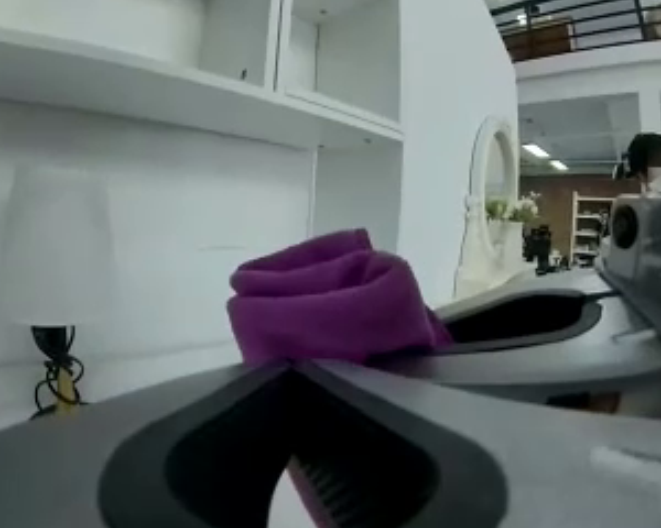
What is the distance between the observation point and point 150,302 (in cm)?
55.0

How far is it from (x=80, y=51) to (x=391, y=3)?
1.846ft

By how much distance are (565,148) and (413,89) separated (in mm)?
5248

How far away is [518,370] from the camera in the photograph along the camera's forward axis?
98 mm

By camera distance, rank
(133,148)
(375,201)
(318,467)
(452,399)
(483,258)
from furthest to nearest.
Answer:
(483,258), (375,201), (133,148), (318,467), (452,399)

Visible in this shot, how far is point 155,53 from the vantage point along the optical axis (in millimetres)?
445

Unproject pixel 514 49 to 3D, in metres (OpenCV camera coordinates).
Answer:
(2.334, -2.476, 3.292)

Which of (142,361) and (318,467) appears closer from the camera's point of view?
(318,467)

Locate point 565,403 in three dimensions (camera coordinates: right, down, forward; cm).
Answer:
(6.5, 4.1, 8.4)

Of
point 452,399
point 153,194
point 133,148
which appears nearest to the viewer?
point 452,399

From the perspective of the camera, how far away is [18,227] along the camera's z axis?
10.45 inches

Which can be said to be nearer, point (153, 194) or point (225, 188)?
point (153, 194)

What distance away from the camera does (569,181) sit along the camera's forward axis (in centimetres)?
526.9

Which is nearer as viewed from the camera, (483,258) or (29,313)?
(29,313)

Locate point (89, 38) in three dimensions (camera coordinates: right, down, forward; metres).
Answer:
(-0.382, -0.347, 0.365)

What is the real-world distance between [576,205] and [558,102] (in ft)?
9.547

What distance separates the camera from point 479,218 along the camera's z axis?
4.574ft

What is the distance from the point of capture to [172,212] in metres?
0.544

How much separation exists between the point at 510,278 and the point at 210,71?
1.467 m

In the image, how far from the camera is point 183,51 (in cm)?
47.7

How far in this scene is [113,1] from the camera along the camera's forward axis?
1.209 feet

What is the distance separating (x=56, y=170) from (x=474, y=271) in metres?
1.455

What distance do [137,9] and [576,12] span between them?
463.4cm
